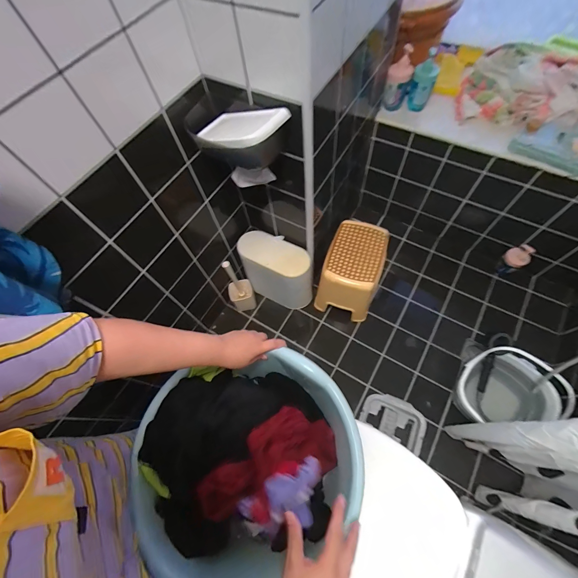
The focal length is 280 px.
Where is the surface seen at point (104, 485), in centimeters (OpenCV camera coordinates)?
(-31.6, 33.7, 48.8)

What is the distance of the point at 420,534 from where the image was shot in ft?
2.094

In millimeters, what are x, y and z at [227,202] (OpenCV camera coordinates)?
(-233, -328, 1077)

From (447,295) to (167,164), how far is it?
1266mm

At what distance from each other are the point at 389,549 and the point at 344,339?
73.9 centimetres

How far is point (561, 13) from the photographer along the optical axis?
112.3cm

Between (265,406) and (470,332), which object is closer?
(265,406)

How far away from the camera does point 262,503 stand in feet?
1.583

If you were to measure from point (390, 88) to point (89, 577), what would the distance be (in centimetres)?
140.8

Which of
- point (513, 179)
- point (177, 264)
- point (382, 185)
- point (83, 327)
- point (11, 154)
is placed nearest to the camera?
point (83, 327)

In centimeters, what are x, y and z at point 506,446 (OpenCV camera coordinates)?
(61.1, 44.3, 80.1)

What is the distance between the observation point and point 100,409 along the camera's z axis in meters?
0.925

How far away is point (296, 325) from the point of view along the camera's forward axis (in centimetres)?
153.6

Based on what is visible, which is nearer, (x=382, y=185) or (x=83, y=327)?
(x=83, y=327)

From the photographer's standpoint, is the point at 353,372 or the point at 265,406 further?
the point at 353,372

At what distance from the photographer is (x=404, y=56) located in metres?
0.973

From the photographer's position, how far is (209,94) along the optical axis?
74.8cm

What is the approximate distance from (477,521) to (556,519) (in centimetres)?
20.9

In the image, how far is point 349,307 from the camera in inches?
47.79

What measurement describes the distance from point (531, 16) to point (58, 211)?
1876 mm

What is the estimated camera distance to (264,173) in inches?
29.59

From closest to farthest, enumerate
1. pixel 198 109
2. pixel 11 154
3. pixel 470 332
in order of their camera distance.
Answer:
pixel 11 154
pixel 198 109
pixel 470 332

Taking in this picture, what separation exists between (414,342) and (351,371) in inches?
12.02
